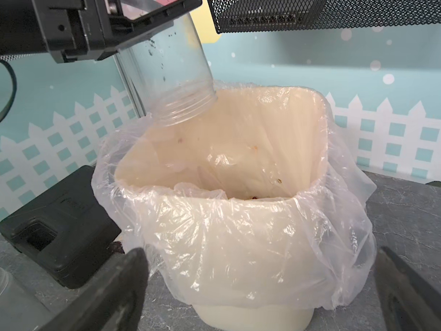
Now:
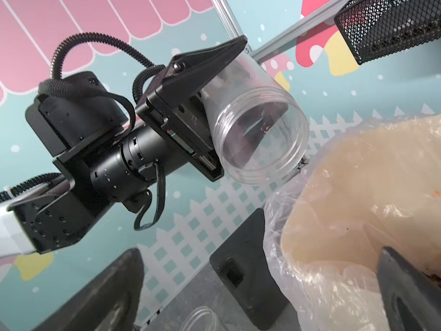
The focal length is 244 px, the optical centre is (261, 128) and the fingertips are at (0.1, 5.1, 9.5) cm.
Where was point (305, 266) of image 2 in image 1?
[138, 189]
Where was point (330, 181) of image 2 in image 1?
[175, 129]
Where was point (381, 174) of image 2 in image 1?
[219, 128]
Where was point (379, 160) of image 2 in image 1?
[219, 116]
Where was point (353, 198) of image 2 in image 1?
[192, 146]
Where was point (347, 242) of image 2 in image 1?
[181, 177]
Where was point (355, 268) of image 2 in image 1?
[184, 184]
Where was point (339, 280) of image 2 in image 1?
[169, 193]
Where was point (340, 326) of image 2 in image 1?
[164, 226]
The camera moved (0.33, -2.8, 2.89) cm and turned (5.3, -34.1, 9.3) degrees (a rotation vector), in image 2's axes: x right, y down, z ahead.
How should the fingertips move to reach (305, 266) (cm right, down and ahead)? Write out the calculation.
In image 1: (138, 189)
Lens distortion: small, but non-square pixels can throw off triangulation
Depth by eye ≈ 19.2 cm
Right of the camera ≈ 3.4 cm
Down from the camera ≈ 10.2 cm
Offset = (right, down, depth) - fingertips = (3.4, 10.2, 19.2) - (0.1, 5.1, 9.5) = (3.3, 5.1, 9.7) cm
Would closing now pinch that exact spot? no
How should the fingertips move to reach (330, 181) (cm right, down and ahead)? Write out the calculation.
In image 1: (175, 129)
Lens distortion: small, but non-square pixels can throw off triangulation
Depth by eye ≈ 29.9 cm
Right of the camera ≈ 8.5 cm
Down from the camera ≈ 6.1 cm
Offset = (right, down, depth) - fingertips = (8.5, 6.1, 29.9) - (0.1, 5.1, 9.5) = (8.4, 1.0, 20.4) cm
Would closing now pinch that exact spot? no
